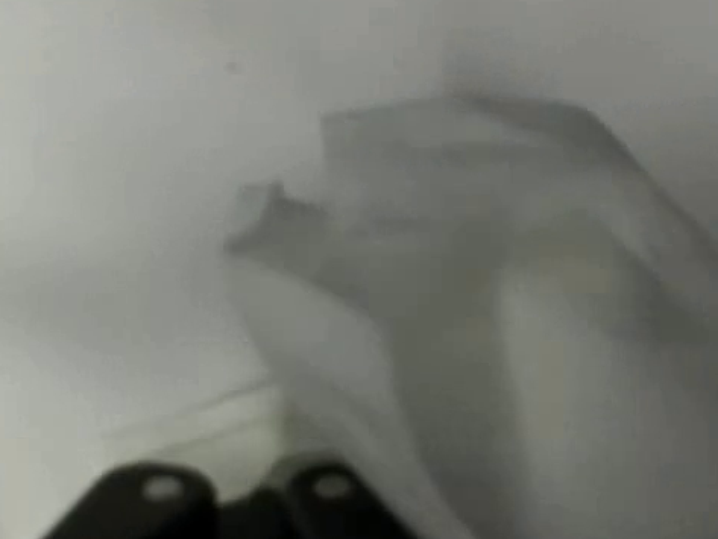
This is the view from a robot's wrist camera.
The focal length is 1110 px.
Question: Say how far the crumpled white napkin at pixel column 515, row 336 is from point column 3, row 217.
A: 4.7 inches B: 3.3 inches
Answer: B

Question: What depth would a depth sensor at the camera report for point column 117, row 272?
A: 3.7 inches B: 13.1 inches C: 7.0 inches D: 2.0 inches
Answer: C

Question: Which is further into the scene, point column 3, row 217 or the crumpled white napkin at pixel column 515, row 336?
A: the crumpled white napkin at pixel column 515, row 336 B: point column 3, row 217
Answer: B

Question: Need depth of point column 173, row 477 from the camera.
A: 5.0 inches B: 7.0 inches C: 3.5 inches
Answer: A

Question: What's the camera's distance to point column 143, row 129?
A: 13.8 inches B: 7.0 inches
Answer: B

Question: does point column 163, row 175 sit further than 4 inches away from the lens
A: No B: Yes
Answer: B

